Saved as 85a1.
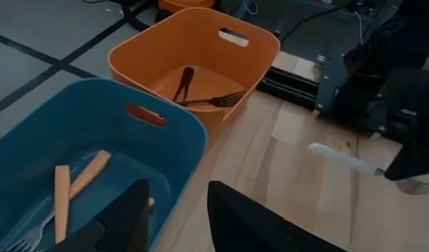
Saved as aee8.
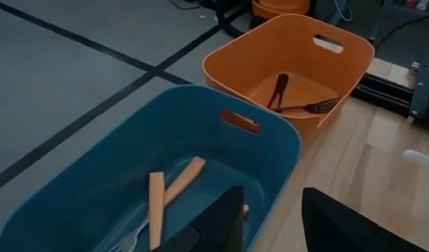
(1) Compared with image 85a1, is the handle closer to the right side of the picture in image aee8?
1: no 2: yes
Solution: 2: yes
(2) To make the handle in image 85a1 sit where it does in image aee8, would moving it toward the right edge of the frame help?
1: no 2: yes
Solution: 2: yes
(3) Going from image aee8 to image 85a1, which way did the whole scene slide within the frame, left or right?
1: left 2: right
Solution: 1: left
